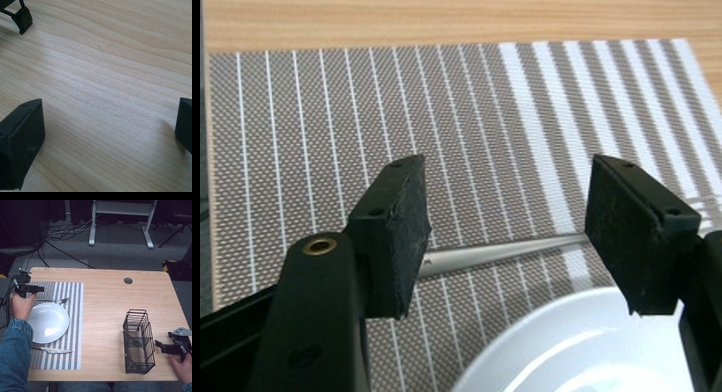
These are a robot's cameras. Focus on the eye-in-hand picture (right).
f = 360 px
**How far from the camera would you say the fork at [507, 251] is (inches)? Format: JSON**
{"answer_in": 6.9}

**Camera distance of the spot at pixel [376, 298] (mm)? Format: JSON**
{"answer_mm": 82}

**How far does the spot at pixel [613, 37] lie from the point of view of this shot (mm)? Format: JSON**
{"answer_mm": 238}

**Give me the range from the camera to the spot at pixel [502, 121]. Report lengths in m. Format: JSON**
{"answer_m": 0.199}

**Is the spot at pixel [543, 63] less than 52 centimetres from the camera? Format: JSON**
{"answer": true}

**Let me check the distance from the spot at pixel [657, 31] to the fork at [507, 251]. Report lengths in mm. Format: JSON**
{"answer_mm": 205}

